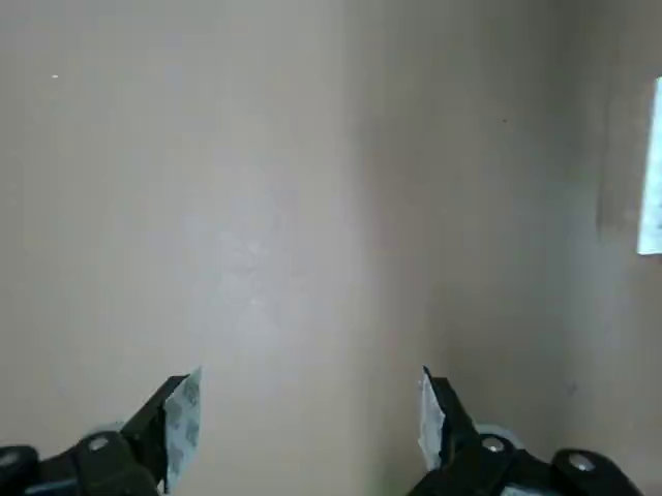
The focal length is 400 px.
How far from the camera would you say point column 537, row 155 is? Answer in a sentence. The z-distance from the camera to point column 537, row 155 is 49.8 cm.
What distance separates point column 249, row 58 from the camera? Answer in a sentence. From the look of it, point column 249, row 58 is 46.8 cm from the camera.
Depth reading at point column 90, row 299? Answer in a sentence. Relative to the camera, point column 90, row 299 sits at a depth of 53.5 cm.
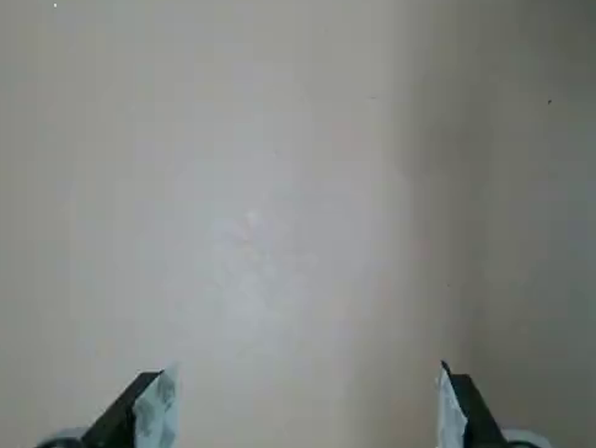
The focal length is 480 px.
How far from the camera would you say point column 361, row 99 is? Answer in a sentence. The z-distance from the camera to point column 361, row 99 is 51.3 cm.
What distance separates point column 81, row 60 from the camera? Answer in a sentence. From the look of it, point column 81, row 60 is 53.8 cm from the camera.
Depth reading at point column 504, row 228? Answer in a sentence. Relative to the camera, point column 504, row 228 sits at a depth of 52.2 cm.
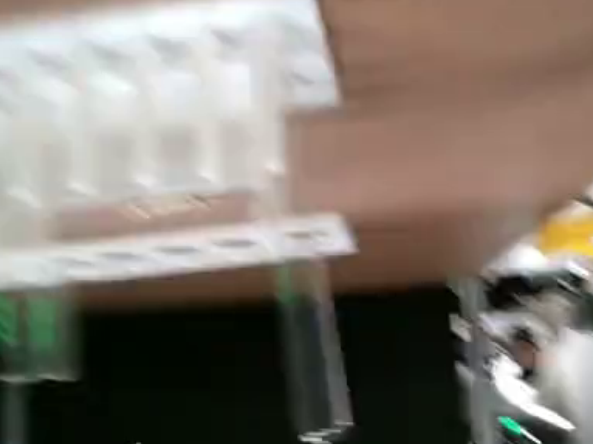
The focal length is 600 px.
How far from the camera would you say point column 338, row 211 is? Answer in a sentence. The z-distance from the camera to point column 338, row 211 is 57.8 cm.
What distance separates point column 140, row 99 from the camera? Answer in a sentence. From the look of it, point column 140, row 99 is 29.9 cm from the camera.
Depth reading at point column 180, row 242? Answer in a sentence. Relative to the camera, point column 180, row 242 sits at a depth of 28.8 cm.
